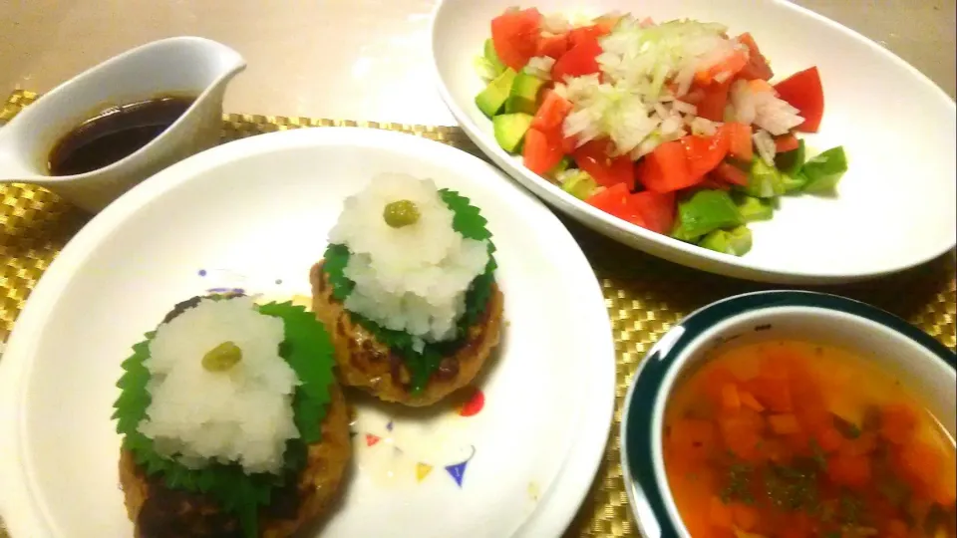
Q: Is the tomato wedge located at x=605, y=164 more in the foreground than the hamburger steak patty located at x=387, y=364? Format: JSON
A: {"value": false}
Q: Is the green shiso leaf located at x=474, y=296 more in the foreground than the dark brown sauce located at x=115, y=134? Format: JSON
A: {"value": true}
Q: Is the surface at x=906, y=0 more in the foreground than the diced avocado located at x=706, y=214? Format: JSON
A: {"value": false}
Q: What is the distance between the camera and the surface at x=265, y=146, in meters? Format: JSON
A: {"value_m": 0.446}
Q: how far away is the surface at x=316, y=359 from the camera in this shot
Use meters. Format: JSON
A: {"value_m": 0.374}
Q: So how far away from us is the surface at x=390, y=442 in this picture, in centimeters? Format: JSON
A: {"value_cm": 39.3}
